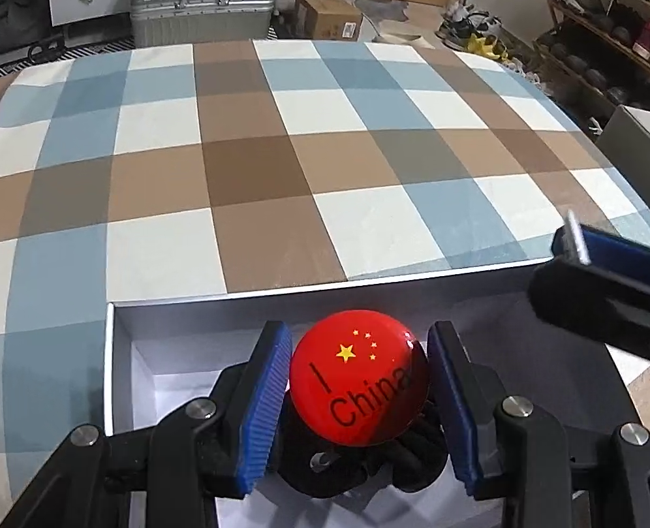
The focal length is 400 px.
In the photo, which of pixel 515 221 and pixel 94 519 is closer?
pixel 94 519

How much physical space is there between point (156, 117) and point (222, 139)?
62 millimetres

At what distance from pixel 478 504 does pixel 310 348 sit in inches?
4.47

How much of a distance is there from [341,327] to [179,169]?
0.583 feet

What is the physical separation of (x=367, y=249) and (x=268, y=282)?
6.1 centimetres

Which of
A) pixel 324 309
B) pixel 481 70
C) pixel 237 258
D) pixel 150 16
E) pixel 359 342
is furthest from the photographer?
pixel 150 16

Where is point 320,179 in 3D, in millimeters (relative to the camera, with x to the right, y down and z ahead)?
(-3, -55, 259)

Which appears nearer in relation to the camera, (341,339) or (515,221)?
(341,339)

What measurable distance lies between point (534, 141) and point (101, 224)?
1.229ft

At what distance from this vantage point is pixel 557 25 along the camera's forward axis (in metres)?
1.268

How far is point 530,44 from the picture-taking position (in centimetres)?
159.1

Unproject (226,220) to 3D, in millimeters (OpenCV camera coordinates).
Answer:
(-57, -24, 226)

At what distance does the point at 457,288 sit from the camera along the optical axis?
0.156 meters

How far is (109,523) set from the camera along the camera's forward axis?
0.056m

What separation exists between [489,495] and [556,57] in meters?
1.706

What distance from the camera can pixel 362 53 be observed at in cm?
38.9

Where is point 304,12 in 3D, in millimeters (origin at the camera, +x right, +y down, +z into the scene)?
(-89, -877, 1216)

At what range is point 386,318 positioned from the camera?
0.122 metres

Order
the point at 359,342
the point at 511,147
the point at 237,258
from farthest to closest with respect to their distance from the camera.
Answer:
the point at 511,147, the point at 237,258, the point at 359,342

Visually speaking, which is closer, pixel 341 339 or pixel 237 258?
pixel 341 339

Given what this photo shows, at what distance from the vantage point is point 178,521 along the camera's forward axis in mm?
51

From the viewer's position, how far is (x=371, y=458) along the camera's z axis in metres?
0.127

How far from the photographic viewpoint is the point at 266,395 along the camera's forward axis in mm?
91
